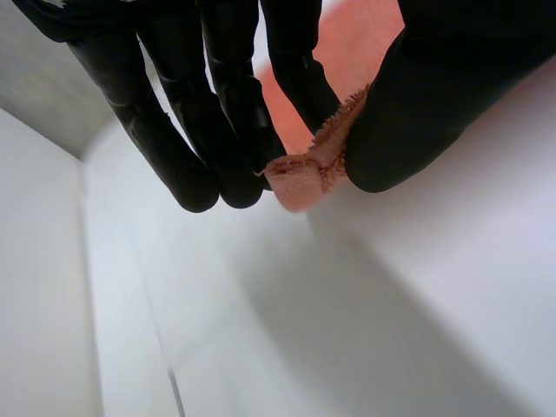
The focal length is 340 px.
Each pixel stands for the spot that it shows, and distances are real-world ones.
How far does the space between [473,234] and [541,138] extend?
7.7 cm

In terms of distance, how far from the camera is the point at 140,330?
1.179 ft

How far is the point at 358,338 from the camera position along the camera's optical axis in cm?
23.4

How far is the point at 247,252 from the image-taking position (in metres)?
0.320

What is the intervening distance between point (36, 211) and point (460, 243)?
1.697 feet

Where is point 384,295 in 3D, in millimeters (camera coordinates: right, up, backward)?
(73, -58, -235)

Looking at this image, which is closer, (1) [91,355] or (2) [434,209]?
(2) [434,209]

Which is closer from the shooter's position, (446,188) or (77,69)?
(446,188)

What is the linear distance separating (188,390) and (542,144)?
1.077ft

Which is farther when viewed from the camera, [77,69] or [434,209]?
[77,69]

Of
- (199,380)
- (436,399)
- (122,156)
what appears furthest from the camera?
(122,156)

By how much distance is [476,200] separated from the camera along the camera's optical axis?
22.7cm

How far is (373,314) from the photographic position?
0.769ft

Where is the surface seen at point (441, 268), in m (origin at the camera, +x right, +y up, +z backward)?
(0.107, -0.038, -0.222)

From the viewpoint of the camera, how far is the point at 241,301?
301mm

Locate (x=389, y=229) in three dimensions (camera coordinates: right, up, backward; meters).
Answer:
(0.082, -0.014, -0.251)

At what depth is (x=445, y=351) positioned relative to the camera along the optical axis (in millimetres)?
204

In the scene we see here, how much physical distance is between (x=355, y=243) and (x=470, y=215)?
3.18 inches

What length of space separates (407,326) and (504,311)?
0.056 m

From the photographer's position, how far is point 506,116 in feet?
0.781

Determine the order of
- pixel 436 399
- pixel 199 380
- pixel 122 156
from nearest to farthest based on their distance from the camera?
pixel 436 399 < pixel 199 380 < pixel 122 156

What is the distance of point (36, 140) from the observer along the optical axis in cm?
58.1

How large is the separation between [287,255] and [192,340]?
0.399 ft
